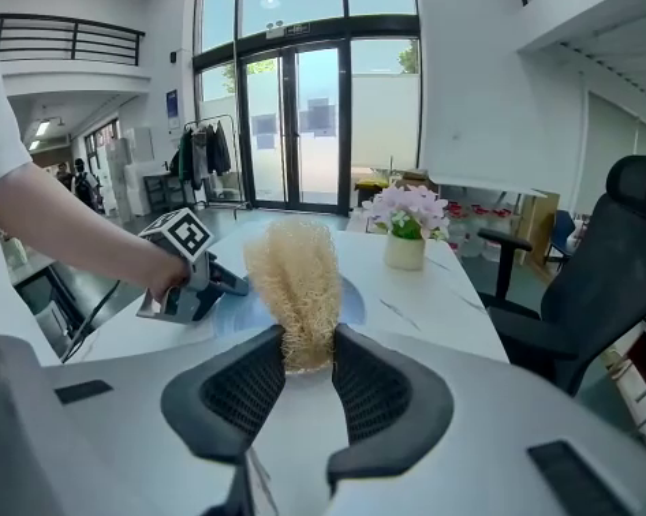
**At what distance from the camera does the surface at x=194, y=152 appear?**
It's about 94.6 inches away.

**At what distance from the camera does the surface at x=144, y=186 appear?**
It's about 110.4 inches away.

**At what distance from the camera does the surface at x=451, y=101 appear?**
It's about 64.6 inches away.

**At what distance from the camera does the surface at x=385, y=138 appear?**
It's about 89.6 inches away.

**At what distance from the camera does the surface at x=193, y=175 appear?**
It's about 102.2 inches away.

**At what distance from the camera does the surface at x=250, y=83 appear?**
It's about 87.3 inches away.

